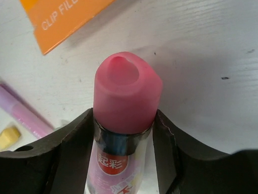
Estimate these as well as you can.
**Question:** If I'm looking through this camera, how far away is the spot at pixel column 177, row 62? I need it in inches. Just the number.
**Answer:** 5.4

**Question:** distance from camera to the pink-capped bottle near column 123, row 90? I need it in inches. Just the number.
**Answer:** 4.6

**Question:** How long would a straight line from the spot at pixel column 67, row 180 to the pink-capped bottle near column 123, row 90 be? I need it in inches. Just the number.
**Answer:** 2.3

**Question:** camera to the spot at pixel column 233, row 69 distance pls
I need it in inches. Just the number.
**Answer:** 4.8

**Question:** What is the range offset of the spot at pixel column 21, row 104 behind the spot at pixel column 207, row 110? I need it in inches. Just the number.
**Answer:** 3.9

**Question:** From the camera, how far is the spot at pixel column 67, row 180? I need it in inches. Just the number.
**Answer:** 2.9

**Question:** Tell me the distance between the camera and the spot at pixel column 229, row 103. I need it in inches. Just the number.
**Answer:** 5.2

